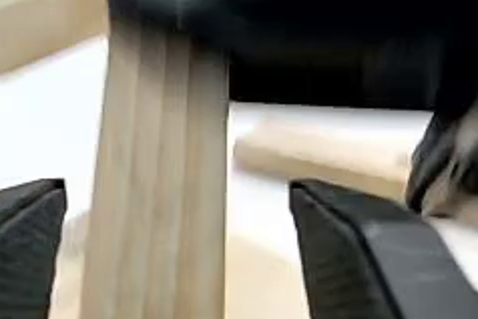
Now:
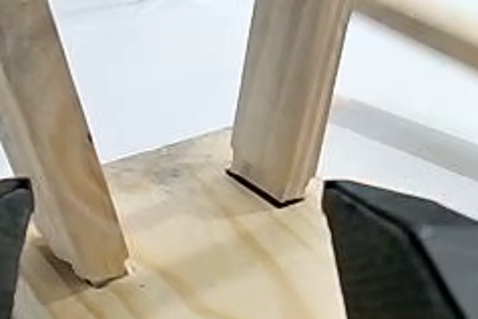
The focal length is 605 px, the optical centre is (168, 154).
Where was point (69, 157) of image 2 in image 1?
out of view
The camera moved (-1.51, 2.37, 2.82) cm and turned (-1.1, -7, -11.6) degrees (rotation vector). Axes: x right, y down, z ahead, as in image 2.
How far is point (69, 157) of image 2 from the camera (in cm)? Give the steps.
In image 1: out of view, so can't triangulate
Estimated depth: about 18.0 cm
